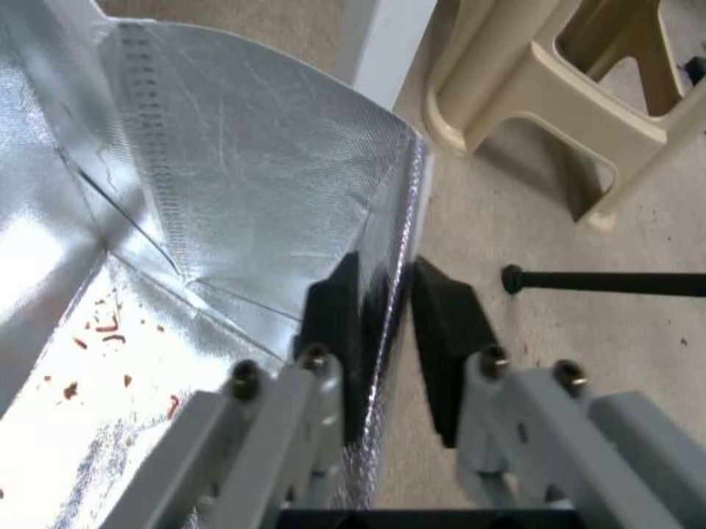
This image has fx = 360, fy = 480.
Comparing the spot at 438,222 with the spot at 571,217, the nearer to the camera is the spot at 438,222.
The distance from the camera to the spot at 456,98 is 475mm.
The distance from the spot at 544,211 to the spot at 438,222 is 182mm.
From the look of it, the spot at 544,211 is 511mm from the camera.
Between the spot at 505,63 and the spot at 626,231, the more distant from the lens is the spot at 626,231.
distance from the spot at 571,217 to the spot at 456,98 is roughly 225mm
